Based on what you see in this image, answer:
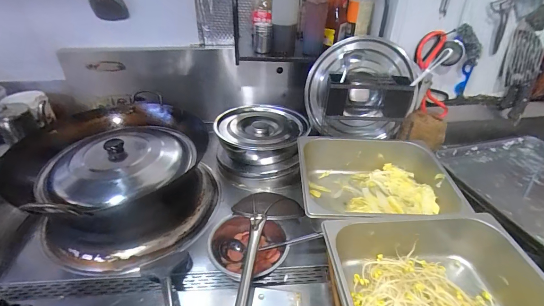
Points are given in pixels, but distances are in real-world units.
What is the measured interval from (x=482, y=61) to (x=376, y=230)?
0.609m

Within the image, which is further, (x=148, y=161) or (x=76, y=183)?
(x=148, y=161)

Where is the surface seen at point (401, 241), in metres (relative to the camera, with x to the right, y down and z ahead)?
(0.236, 0.162, 0.552)

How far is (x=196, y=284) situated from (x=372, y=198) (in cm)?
41.8

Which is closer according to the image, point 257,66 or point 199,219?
point 199,219

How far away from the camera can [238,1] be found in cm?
81.8

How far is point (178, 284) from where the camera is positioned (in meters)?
0.604

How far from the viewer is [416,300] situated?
1.552 ft

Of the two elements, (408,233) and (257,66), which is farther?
(257,66)

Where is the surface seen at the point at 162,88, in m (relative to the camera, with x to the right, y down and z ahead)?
(-0.436, -0.258, 1.200)

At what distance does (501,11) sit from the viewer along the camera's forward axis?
0.724 meters

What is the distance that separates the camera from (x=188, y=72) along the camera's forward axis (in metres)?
1.116

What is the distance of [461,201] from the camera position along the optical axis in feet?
1.929

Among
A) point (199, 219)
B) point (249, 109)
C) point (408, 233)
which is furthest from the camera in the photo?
point (249, 109)

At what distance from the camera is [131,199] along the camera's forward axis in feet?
2.162

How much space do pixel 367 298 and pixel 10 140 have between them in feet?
3.152

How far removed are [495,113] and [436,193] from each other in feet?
1.375

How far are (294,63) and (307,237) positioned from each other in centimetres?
58.3

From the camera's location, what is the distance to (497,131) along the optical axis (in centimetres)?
90.5

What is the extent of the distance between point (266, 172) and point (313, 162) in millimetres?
134

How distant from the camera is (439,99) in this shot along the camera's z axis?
0.878 m

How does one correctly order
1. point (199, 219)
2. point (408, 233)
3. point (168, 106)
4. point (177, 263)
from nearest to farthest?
1. point (408, 233)
2. point (177, 263)
3. point (199, 219)
4. point (168, 106)

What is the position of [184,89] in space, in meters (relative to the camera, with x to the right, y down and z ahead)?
(-0.342, -0.248, 1.180)
